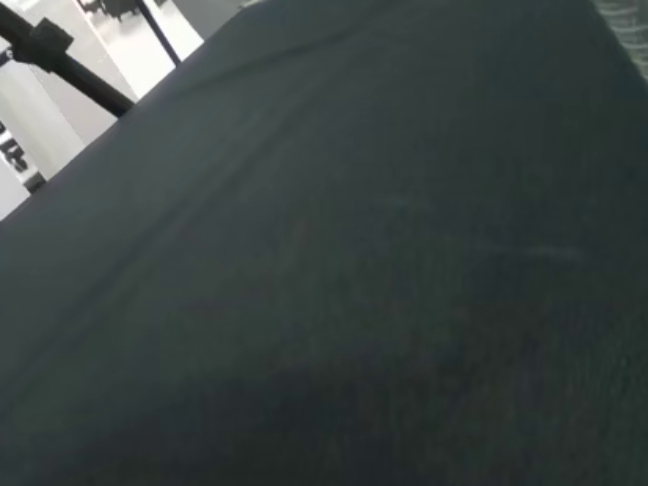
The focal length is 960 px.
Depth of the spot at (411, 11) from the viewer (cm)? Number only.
58.6
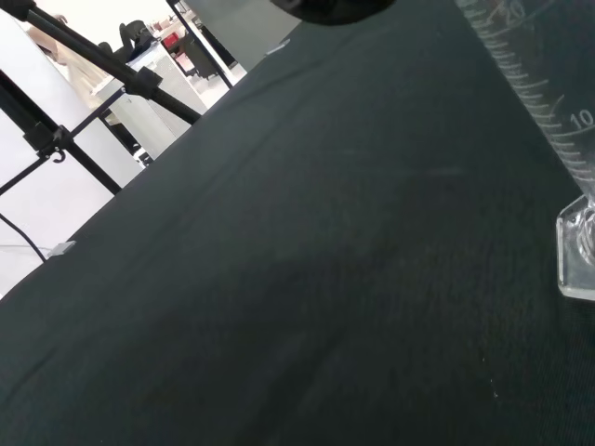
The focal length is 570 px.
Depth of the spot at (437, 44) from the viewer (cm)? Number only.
41.4
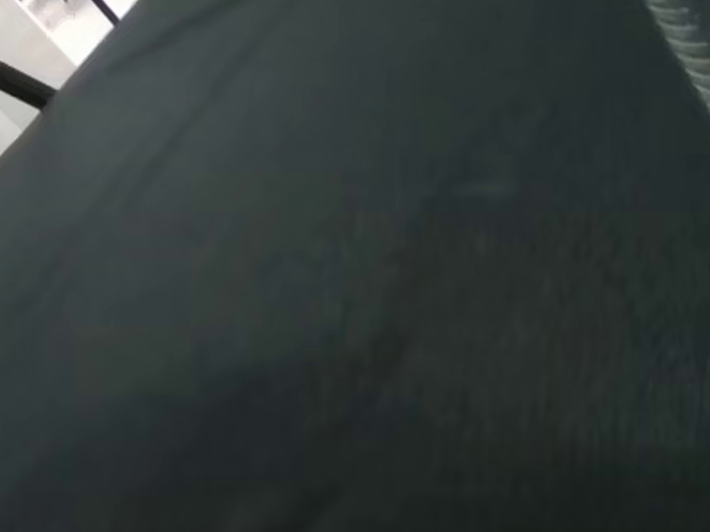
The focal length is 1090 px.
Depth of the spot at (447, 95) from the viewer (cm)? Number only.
35.0
